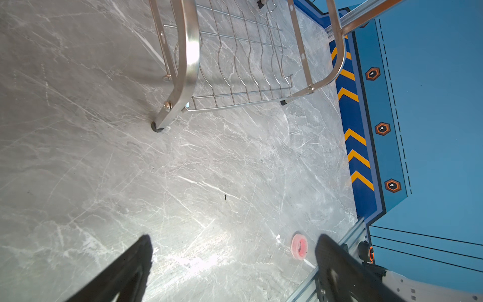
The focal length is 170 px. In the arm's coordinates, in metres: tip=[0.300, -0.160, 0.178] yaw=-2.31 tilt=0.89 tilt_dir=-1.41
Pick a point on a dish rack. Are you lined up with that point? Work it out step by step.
Dish rack: at (249, 68)
Going straight down, the gripper lands at: (156, 209)
Gap right in the image ≈ 0.165 m
Gap up in the image ≈ 0.260 m
Image right, in the arm's axes = (cos(yaw), sin(yaw)) = (cos(-2.31), sin(-2.31)) = (-0.674, -0.739)
Image up, in the arm's axes = (-sin(yaw), cos(yaw)) = (0.739, -0.674)
Move = gap right * image right + gap up * image up = 0.165 * (-0.674, -0.739) + 0.260 * (0.739, -0.674) = (0.081, -0.297) m
Goal = tip + move = (0.300, -0.160) + (0.081, -0.297) = (0.381, -0.457) m
Length of the move = sqrt(0.081^2 + (-0.297)^2) = 0.308 m
Lined up (within 0.02 m)? 0.308 >= 0.02, so no
